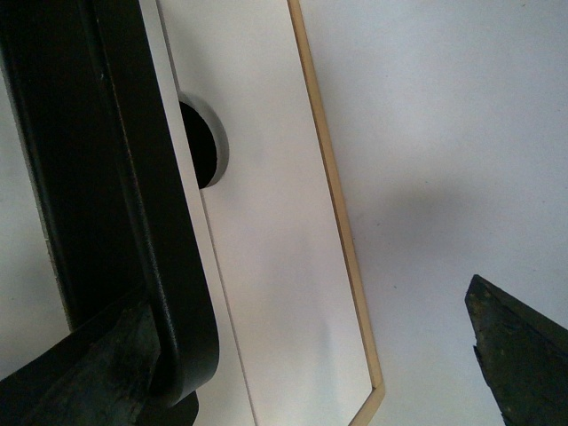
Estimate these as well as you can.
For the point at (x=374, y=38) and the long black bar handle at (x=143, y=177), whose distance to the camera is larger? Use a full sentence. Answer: Of the two, the point at (x=374, y=38) and the long black bar handle at (x=143, y=177), the farther is the point at (x=374, y=38).
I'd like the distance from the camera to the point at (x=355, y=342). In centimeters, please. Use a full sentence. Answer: From where the picture was taken, the point at (x=355, y=342) is about 21.2 cm away.
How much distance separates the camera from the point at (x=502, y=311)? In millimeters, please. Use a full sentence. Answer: The distance between the lens and the point at (x=502, y=311) is 84 mm.
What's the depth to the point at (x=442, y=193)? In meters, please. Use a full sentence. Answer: The point at (x=442, y=193) appears at a camera distance of 0.193 m.
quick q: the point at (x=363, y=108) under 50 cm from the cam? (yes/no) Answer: Yes.
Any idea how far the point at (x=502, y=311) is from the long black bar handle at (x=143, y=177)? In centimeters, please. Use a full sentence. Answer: Measured point to point, the point at (x=502, y=311) and the long black bar handle at (x=143, y=177) are 9.0 cm apart.
